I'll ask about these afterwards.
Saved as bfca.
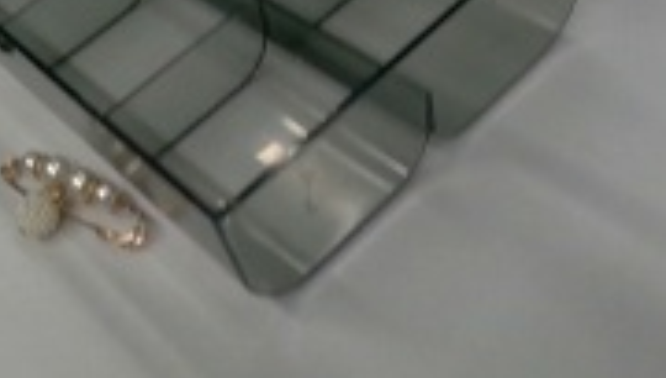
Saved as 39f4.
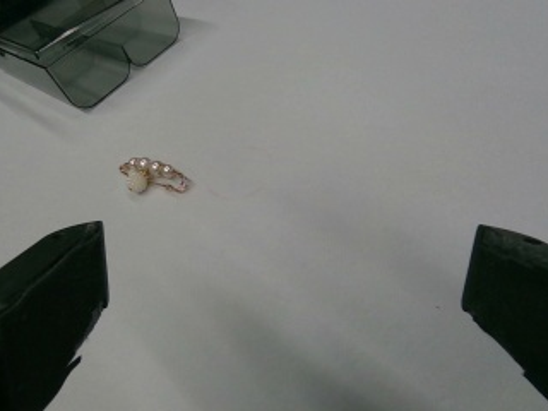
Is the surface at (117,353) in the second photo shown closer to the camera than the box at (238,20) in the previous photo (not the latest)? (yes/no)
yes
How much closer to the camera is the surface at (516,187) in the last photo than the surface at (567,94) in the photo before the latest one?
4.6 cm
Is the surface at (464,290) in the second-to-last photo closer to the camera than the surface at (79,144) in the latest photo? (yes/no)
yes
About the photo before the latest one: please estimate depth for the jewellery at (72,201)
21.7 cm
